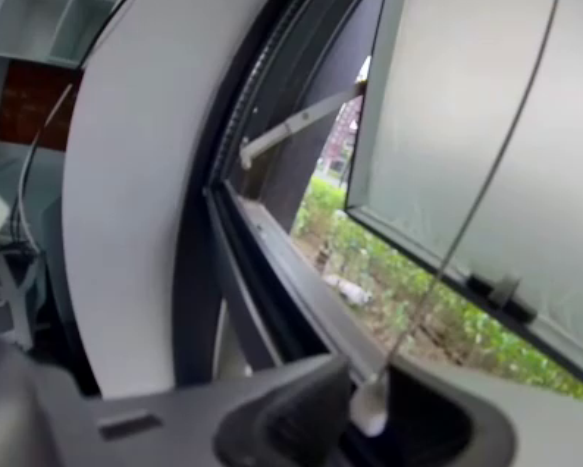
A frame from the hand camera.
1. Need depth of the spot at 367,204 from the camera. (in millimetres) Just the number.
526
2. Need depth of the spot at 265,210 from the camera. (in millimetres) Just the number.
474
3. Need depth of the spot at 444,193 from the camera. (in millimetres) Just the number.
323
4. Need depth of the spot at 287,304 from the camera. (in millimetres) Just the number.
158
